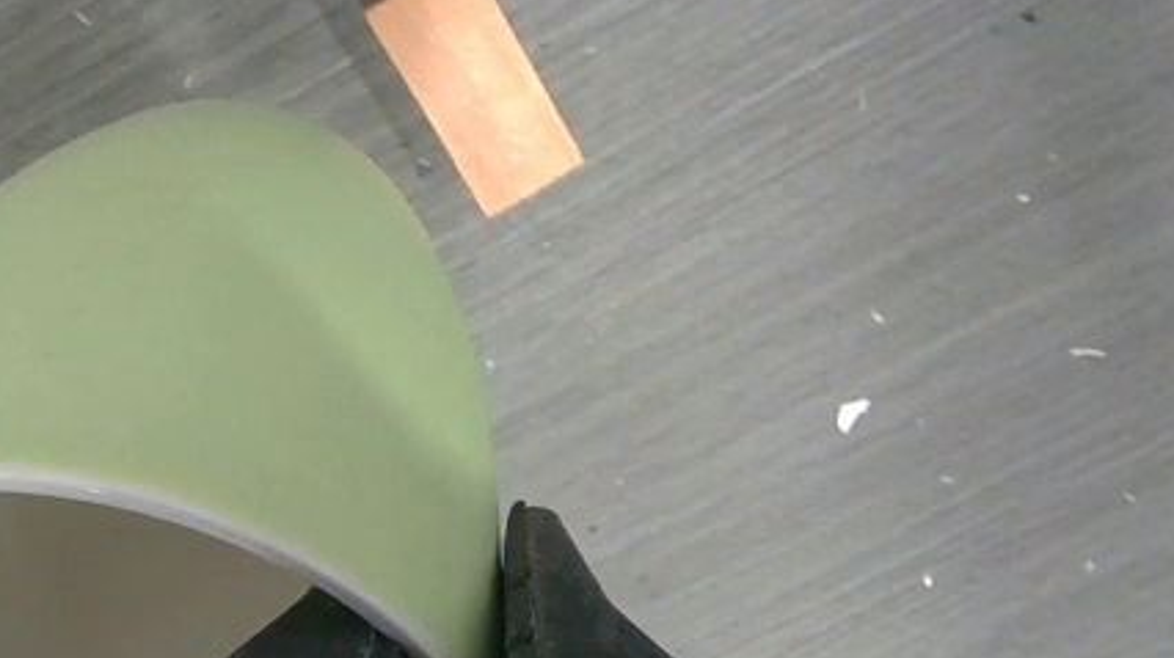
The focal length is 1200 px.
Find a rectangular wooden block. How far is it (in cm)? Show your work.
Position in the image: (445, 31)
Edge pixels: (426, 113), (525, 54)
Apparent size = √((525 − 426)² + (113 − 54)²) = 115 px
Actual size ≈ 2.3 cm
Depth = focal length × actual size ÷ apparent size = 1200 × 2.3 ÷ 115 = 24.0 cm
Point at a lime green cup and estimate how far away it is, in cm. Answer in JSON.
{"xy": [136, 428], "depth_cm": 9.6}
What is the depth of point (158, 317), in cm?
10.8
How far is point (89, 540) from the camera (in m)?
0.164
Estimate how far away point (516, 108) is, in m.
0.243
